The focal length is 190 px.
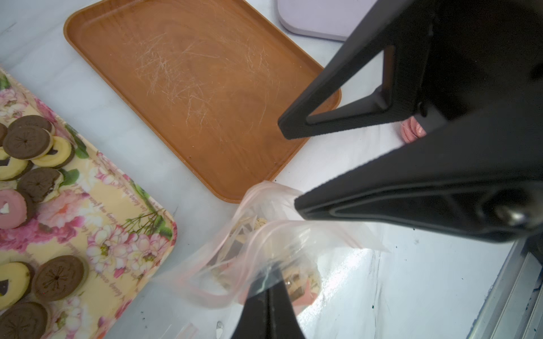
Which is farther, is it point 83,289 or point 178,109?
point 178,109

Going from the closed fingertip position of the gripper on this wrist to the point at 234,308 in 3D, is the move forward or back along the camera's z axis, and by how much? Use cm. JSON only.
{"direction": "forward", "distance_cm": 7.7}

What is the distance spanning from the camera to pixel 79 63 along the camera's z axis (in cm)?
22.2

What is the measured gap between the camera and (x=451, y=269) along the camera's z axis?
0.721 ft

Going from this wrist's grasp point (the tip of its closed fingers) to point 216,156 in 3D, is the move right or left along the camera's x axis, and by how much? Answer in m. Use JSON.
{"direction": "left", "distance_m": 0.058}

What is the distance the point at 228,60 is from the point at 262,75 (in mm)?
48

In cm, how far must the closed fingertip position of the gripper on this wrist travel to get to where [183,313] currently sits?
12.3

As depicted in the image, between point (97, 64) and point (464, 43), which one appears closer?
point (464, 43)

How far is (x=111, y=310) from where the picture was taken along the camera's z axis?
15.6cm

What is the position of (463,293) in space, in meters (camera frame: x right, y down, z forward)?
(0.219, 0.135, 0.214)

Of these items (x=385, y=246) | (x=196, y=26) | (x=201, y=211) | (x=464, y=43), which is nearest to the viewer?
(x=464, y=43)

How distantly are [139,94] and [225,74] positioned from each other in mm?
103

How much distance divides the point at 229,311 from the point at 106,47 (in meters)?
0.310

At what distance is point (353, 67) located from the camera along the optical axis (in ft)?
0.268

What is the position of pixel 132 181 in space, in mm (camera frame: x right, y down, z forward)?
(-127, 14, 177)

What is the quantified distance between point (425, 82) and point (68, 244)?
279 mm

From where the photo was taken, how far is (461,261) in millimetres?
225

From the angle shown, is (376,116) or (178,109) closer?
(376,116)

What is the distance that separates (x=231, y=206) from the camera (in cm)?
20.0

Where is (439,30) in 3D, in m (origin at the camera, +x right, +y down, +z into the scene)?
(0.066, -0.049, 0.073)

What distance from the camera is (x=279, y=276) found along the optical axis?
0.270ft

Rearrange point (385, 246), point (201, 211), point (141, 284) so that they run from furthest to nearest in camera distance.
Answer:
point (385, 246)
point (201, 211)
point (141, 284)

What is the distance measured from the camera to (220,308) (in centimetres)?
16.6

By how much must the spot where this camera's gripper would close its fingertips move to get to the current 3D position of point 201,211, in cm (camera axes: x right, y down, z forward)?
(-6.9, -0.6, 9.8)

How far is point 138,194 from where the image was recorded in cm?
18.2

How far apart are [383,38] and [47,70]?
32.8 cm

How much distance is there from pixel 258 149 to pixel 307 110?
13.3 centimetres
